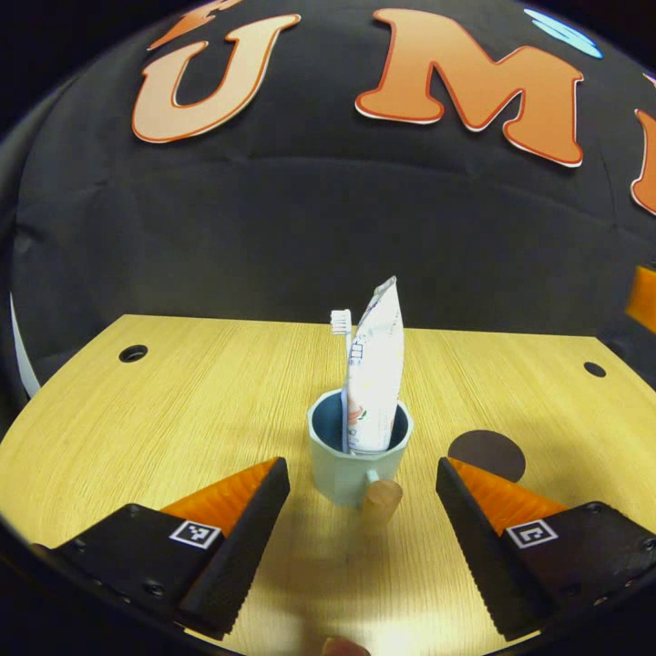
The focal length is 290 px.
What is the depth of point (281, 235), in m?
0.423
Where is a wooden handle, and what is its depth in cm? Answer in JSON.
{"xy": [385, 493], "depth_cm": 14.8}
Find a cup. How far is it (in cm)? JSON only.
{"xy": [349, 472], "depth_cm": 18.7}
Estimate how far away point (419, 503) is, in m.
0.235
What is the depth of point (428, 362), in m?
0.461
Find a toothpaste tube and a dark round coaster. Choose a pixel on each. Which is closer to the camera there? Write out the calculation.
Toothpaste tube: pixel (377, 344), depth ≈ 19.8 cm
Dark round coaster: pixel (486, 449), depth ≈ 29.6 cm
Depths: 19.8 < 29.6
Answer: toothpaste tube
